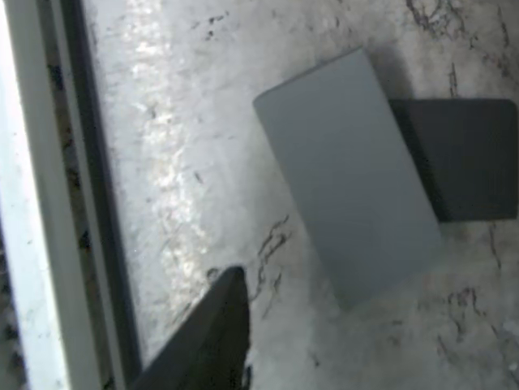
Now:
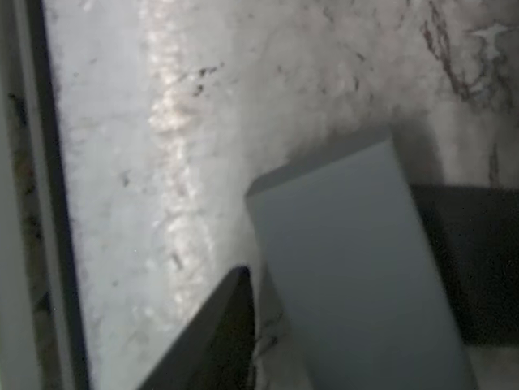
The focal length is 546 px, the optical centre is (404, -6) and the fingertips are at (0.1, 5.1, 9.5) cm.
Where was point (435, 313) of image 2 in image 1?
[414, 198]
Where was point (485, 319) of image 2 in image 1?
[455, 202]
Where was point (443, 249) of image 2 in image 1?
[418, 149]
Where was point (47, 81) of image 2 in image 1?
[83, 41]
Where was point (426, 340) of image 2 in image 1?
[402, 208]
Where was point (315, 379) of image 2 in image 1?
[319, 248]
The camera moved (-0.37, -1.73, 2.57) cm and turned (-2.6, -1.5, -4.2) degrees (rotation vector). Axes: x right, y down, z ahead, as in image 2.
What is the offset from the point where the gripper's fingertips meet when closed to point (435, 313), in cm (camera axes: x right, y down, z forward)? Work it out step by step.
In image 1: (414, 198)
Lens distortion: small
Corrected for the turn = (414, 198) rotated by (2.6, 1.5, 4.2) degrees = (414, 171)
Shift in y = 171 − 313 = -142 px
Pixels from centre = 171 − (-6) = 177 px
Depth = (focal length × move down − pixels from centre × move ahead) / shift = (546 × (-1.73) − 177 × 2.57) / (-142) = (-944.58 − 454.89) / (-142) = -1399.47 / (-142) = 9.9 cm
Right of the camera ≈ 0.6 cm
Down from the camera ≈ 5.4 cm
From the fingertips = (right, down, depth) − fingertips = (0.6, 5.4, 9.9) − (0.1, 5.1, 9.5) = (0.5, 0.3, 0.4) cm
Would closing now pinch that exact spot? yes
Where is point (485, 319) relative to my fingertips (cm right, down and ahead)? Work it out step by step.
In image 1: (455, 202)
Lens distortion: small
Corrected for the turn = (455, 202) rotated by (2.6, 1.5, 4.2) degrees = (454, 178)
Shift in y = 178 − 319 = -141 px
Pixels from centre = 178 − (-6) = 184 px
Depth = (focal length × move down − pixels from centre × move ahead) / shift = (546 × (-1.73) − 184 × 2.57) / (-141) = (-944.58 − 472.88) / (-141) = -1417.46 / (-141) = 10.1 cm
Right of the camera ≈ 1.5 cm
Down from the camera ≈ 5.6 cm
From the fingertips = (right, down, depth) − fingertips = (1.5, 5.6, 10.1) − (0.1, 5.1, 9.5) = (1.4, 0.5, 0.6) cm
Would closing now pinch that exact spot? yes
